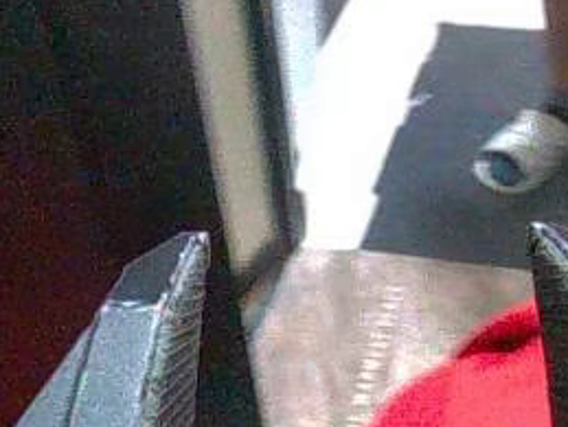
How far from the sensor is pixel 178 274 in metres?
0.096

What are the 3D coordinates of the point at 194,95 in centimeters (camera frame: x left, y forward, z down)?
(4.0, 38.7, -5.2)

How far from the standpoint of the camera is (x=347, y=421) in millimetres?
1053

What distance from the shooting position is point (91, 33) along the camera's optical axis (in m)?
0.307

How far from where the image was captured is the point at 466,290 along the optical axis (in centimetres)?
120.3

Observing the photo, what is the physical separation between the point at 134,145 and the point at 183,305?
10.29 inches

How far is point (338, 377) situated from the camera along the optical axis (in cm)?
110.5

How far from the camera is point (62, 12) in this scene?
11.39 inches

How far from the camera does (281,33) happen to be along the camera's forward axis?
3.734 feet

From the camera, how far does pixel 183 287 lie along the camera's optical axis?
0.095m

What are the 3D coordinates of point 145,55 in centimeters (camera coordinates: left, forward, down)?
(5.4, 34.5, -6.2)

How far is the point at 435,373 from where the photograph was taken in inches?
15.67

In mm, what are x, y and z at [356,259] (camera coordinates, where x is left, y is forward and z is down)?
(-100, 1269, 63)
